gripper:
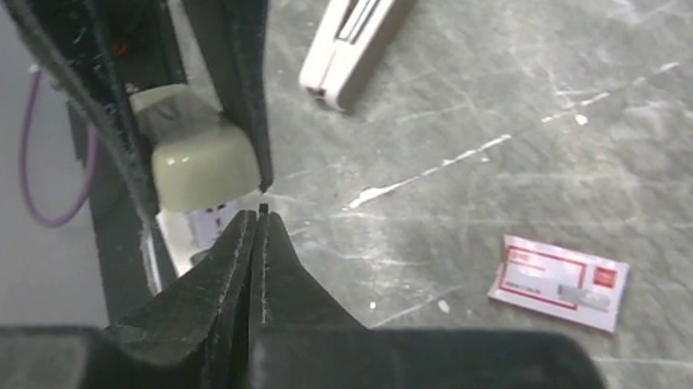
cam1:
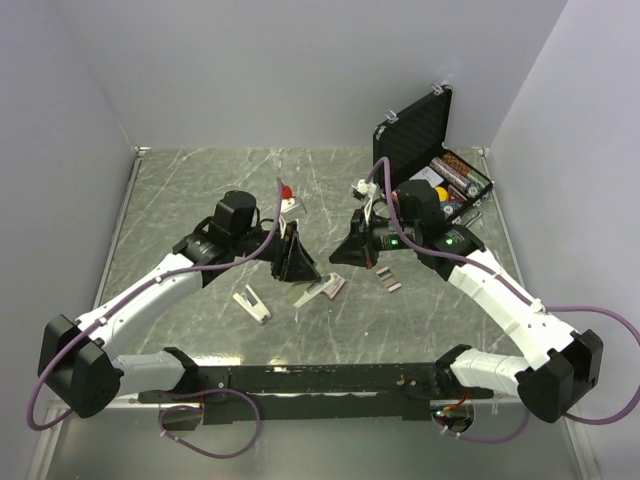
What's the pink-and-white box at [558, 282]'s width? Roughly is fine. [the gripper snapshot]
Approx. 39 mm
